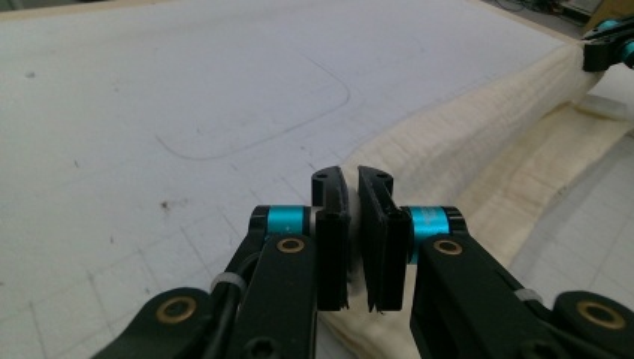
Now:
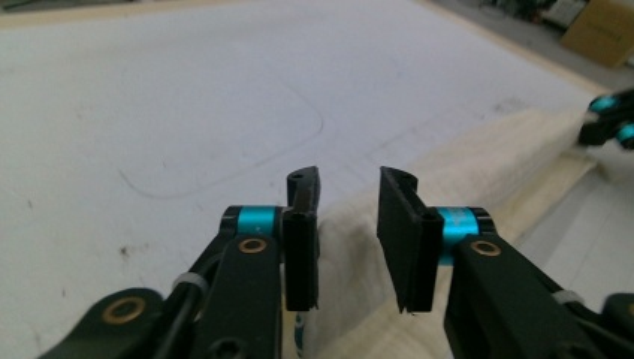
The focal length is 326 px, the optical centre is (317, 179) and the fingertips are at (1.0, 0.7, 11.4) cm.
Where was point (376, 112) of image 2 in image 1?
[400, 84]
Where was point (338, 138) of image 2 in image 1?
[365, 107]
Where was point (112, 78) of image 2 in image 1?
[145, 57]
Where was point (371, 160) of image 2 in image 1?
[399, 127]
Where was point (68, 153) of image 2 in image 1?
[107, 121]
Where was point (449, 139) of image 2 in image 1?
[476, 107]
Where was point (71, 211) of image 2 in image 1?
[113, 170]
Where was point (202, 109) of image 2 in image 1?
[231, 83]
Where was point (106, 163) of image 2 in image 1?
[144, 130]
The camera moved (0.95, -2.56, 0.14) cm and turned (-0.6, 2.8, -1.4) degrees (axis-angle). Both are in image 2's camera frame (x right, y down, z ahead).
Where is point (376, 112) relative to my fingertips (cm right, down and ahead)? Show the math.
Same point in image 1: (400, 84)
Lens distortion: small
Corrected for the turn = (400, 84) rotated by (0.6, -2.8, 1.4) degrees = (386, 83)
Parallax in y = 83 - 112 = -29 px
Pixels from centre = 83 - 179 = -96 px
Depth = (focal length · move down - pixels from centre · move ahead) / parallax = (326 · (-2.56) - (-96) · 0.14) / (-29) = (-834.56 - (-13.44)) / (-29) = -821.12 / (-29) = 28.3 cm
Right of the camera = (x - centre x) · depth / focal length = (376 - 317) · 28.3 / 326 = 5.1 cm
Down from the camera = (y - centre y) · depth / focal length = (112 - 179) · 28.3 / 326 = -5.8 cm
From the fingertips = (right, down, depth) - fingertips = (5.1, -5.8, 28.3) - (1.0, 0.7, 11.4) = (4.1, -6.5, 16.9) cm
Is that point where the fingertips would close? no
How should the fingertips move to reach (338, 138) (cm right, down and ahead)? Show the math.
Same point in image 1: (365, 107)
Lens distortion: small
Corrected for the turn = (365, 107) rotated by (0.6, -2.8, 1.4) degrees = (351, 105)
Parallax in y = 105 - 138 = -33 px
Pixels from centre = 105 - 179 = -74 px
Depth = (focal length · move down - pixels from centre · move ahead) / parallax = (326 · (-2.56) - (-74) · 0.14) / (-33) = (-834.56 - (-10.36)) / (-33) = -824.2 / (-33) = 25.0 cm
Right of the camera = (x - centre x) · depth / focal length = (338 - 317) · 25.0 / 326 = 1.6 cm
Down from the camera = (y - centre y) · depth / focal length = (138 - 179) · 25.0 / 326 = -3.1 cm
From the fingertips = (right, down, depth) - fingertips = (1.6, -3.1, 25.0) - (1.0, 0.7, 11.4) = (0.6, -3.8, 13.6) cm
Is that point where the fingertips would close? no
